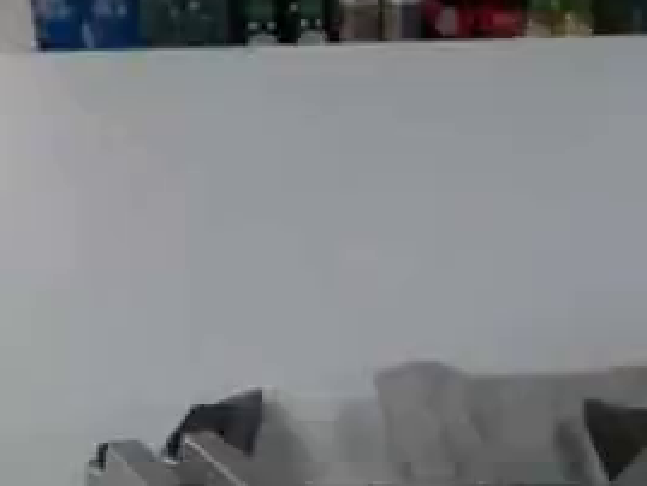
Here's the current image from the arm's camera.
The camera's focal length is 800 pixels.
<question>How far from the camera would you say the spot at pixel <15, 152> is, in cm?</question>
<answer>I'd estimate 34.7cm.</answer>
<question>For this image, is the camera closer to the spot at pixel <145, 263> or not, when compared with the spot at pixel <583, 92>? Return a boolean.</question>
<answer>true</answer>
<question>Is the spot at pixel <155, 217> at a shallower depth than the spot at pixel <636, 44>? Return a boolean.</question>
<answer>true</answer>
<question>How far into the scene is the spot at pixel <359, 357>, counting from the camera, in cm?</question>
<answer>Looks like 25.0cm.</answer>
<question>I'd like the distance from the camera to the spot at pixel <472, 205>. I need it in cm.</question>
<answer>Close to 31.7cm.</answer>
